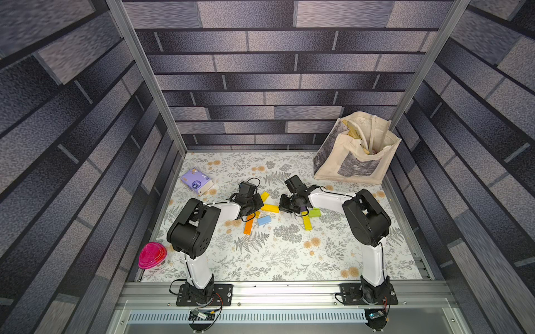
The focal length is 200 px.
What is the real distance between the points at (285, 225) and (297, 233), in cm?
6.3
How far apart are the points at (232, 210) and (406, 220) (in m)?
0.878
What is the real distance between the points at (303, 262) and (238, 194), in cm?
38.7
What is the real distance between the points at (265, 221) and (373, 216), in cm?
50.2
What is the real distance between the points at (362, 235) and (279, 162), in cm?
70.8
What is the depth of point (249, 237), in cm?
90.3
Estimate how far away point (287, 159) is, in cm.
120.2
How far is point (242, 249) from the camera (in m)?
0.867
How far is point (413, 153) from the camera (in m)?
0.959
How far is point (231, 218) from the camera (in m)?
0.683
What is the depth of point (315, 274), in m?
0.803
